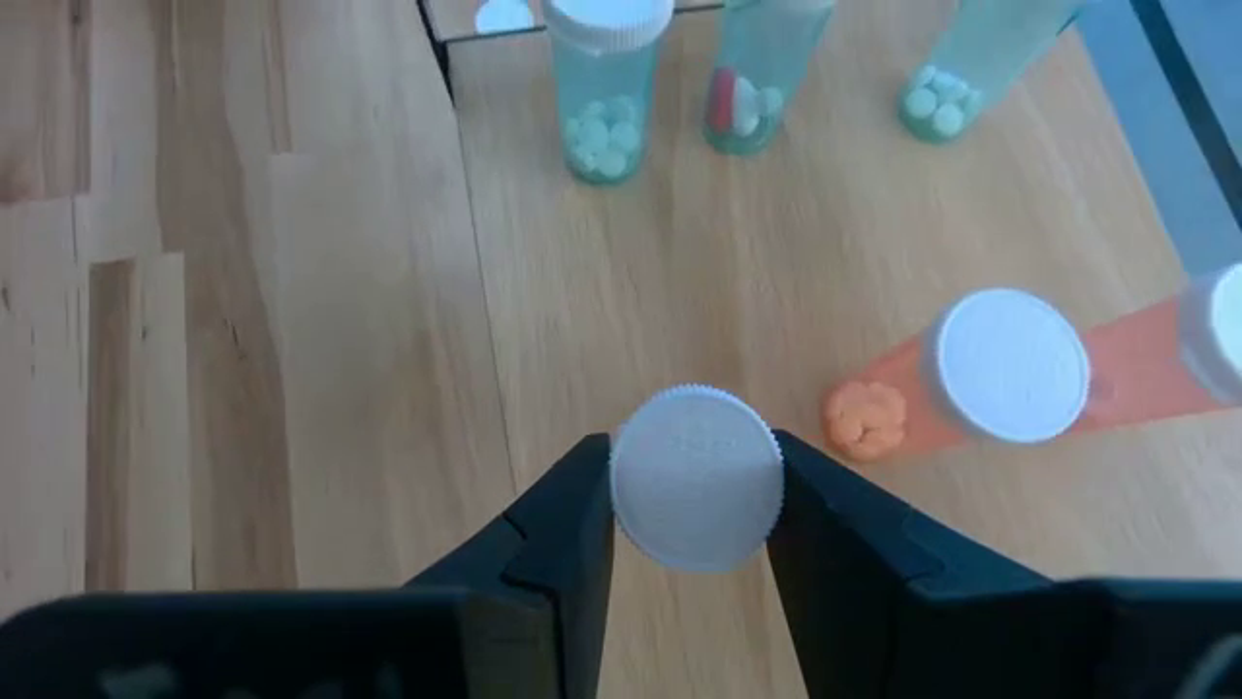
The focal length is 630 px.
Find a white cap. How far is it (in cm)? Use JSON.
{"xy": [1006, 352], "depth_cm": 10.4}
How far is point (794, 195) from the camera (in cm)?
17.8
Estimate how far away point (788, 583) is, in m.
0.089
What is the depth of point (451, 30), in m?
0.356
